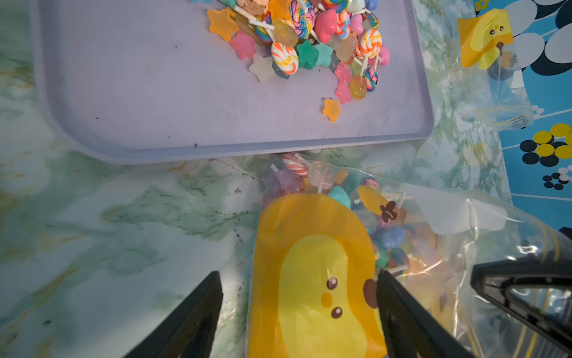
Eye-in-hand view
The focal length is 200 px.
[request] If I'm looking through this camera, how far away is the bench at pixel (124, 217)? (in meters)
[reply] It's about 0.116 m away.
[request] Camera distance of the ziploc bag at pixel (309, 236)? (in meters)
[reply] That's 0.131 m.
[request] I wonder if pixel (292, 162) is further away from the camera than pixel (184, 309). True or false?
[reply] true
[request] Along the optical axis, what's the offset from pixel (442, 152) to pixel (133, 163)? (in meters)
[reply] Around -0.216 m, I think.
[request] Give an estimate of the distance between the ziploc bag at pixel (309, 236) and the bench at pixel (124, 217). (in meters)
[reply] Best guess: 0.111 m.
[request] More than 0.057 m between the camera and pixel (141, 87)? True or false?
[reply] true
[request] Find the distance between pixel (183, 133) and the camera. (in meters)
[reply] It's about 0.134 m away.
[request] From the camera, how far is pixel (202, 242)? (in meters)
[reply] Close to 0.135 m.
